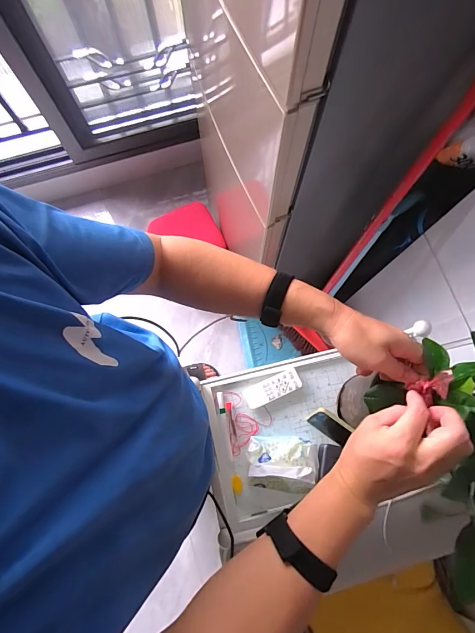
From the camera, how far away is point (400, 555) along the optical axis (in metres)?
0.690

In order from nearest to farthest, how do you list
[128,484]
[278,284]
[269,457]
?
[128,484]
[278,284]
[269,457]

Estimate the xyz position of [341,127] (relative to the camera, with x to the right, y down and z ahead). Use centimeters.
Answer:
(17.9, -32.7, 58.4)

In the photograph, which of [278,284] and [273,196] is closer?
[278,284]

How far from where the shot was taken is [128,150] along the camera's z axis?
147.4 cm

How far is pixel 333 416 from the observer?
64.3 centimetres

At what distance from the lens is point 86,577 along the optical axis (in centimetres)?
22.4

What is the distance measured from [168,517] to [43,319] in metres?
0.245

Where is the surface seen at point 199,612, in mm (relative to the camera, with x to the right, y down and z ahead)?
(-34, 265, 302)

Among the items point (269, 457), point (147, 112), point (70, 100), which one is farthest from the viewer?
point (147, 112)

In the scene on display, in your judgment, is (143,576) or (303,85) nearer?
(143,576)

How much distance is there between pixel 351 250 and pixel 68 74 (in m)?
1.168

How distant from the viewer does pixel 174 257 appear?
0.401 meters

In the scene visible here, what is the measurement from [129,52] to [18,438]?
176.5cm

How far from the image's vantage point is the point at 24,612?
0.184 meters

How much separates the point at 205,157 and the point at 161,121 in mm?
264

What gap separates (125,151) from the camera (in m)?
1.472

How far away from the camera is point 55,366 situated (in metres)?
0.249

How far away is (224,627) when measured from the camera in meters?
0.284

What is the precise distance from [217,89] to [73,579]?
165.1 cm

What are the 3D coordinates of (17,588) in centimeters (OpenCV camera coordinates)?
(-12.1, 14.9, 18.5)

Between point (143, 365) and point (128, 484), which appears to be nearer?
point (128, 484)

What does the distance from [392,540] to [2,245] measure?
854 millimetres
